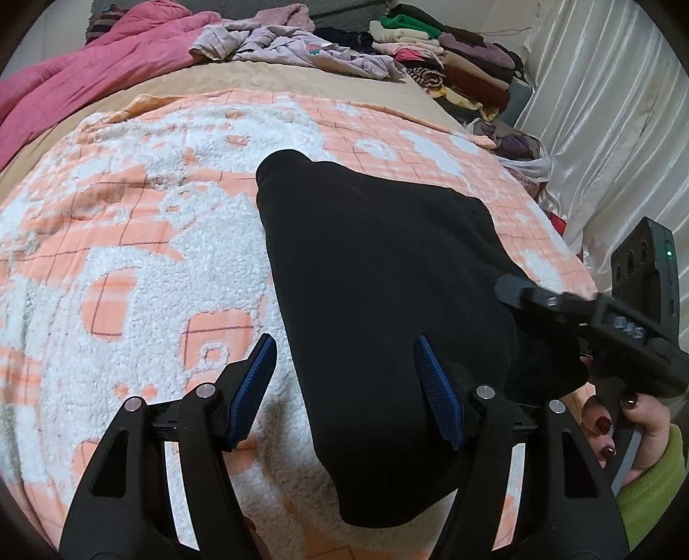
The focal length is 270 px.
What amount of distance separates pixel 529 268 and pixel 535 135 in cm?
163.2

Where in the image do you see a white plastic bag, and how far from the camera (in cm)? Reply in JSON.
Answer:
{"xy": [528, 166], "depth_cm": 107.2}

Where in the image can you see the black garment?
(379, 276)

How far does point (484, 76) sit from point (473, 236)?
164.6 centimetres

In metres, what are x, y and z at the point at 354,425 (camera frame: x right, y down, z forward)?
(0.005, 0.071, 0.110)

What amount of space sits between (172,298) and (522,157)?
1.58 m

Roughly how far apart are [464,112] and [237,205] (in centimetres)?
161.7

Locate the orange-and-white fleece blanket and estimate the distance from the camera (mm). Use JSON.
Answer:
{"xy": [129, 241], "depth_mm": 162}

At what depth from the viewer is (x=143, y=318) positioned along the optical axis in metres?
0.14

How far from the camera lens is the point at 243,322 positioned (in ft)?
0.52

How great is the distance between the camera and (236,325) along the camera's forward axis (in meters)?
0.16

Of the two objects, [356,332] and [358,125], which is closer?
[356,332]

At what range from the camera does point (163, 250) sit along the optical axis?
16.9 cm

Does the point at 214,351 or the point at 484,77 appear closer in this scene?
the point at 214,351

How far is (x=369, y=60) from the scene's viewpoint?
0.66 metres

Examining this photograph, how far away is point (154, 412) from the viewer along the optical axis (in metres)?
0.06

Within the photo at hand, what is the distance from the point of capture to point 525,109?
118.4 centimetres

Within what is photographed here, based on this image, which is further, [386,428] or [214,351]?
[214,351]

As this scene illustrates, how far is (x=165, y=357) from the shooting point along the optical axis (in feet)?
0.43

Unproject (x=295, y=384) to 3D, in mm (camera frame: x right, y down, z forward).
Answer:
(-29, 65, 147)
